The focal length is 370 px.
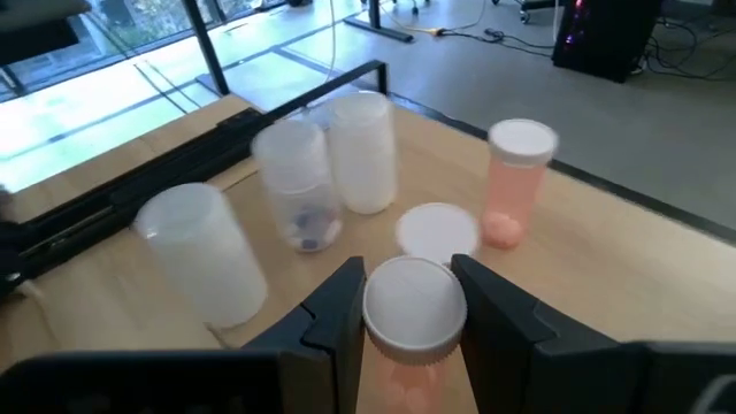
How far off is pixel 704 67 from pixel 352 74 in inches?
111.10

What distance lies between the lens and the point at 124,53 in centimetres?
293.2

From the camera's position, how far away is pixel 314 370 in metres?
0.048

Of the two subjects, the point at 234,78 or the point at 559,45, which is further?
the point at 234,78

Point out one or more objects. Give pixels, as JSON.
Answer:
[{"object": "pink bottle", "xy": [404, 385]}]

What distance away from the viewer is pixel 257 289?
0.556 ft

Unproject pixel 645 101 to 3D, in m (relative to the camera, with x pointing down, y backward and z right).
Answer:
(-0.583, -2.040, 1.492)

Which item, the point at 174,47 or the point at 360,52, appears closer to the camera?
the point at 360,52

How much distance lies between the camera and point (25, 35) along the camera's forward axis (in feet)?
1.929

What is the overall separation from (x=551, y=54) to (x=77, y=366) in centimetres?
294.0

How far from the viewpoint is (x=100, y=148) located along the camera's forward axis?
208.9cm

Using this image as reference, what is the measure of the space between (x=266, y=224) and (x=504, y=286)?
160mm

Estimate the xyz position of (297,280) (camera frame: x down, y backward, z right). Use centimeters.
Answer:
(3.6, -18.5, -3.9)

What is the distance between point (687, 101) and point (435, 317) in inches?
103.45

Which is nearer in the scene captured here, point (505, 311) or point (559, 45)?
point (505, 311)

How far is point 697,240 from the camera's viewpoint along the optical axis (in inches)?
7.26

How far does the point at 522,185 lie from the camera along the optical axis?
0.160 m

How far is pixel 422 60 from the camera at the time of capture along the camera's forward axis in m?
2.576
